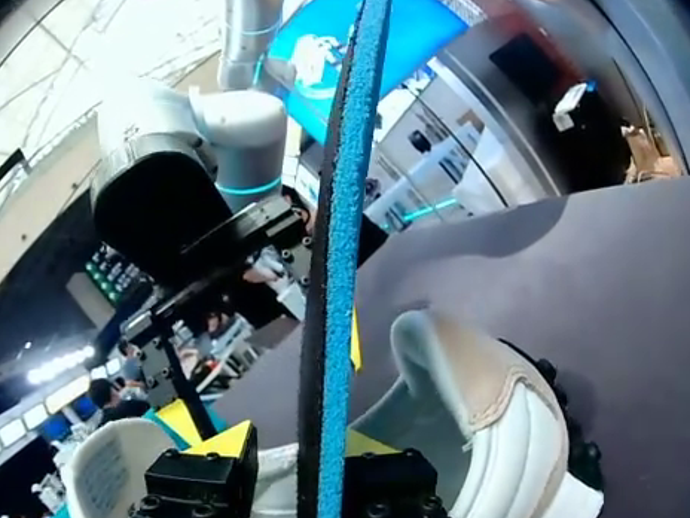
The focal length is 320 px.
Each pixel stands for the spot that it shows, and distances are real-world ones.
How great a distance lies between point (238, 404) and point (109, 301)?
581.2cm

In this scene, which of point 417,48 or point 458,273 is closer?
point 458,273

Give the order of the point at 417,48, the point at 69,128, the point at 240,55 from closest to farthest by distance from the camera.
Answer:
the point at 240,55 < the point at 417,48 < the point at 69,128

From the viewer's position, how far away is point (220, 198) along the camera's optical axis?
0.555ft

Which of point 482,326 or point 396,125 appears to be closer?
point 482,326

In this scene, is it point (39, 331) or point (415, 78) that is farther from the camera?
point (39, 331)

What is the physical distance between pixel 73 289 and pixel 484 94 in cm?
664.4

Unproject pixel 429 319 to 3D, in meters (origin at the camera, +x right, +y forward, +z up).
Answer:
(0.028, 0.100, -0.019)

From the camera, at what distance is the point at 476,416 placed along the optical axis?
0.07 metres

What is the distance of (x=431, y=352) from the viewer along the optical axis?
93mm

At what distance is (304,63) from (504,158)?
3.970 ft

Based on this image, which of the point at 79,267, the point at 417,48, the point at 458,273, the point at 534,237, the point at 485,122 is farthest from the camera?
the point at 79,267

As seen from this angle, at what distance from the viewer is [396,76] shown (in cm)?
131.9

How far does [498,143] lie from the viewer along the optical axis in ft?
5.64

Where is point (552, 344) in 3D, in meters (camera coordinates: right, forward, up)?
(0.151, 0.183, -0.053)

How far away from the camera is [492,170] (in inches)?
65.53

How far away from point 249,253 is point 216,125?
18.4 centimetres

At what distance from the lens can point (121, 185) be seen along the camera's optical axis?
119mm

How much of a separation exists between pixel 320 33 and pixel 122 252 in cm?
161.1

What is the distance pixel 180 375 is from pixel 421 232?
2.107 ft

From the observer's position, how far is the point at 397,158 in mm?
4080

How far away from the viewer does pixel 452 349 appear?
0.09m

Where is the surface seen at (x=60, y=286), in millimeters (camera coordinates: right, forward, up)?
(-5335, 4145, -311)
